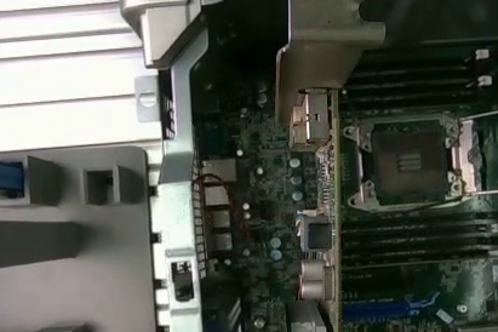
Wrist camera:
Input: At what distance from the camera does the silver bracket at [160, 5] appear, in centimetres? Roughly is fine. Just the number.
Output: 24
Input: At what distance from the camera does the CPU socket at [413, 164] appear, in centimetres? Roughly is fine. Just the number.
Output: 38
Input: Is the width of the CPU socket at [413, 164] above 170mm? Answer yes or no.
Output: no
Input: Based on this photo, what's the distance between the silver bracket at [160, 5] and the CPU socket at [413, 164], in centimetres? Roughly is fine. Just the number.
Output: 23
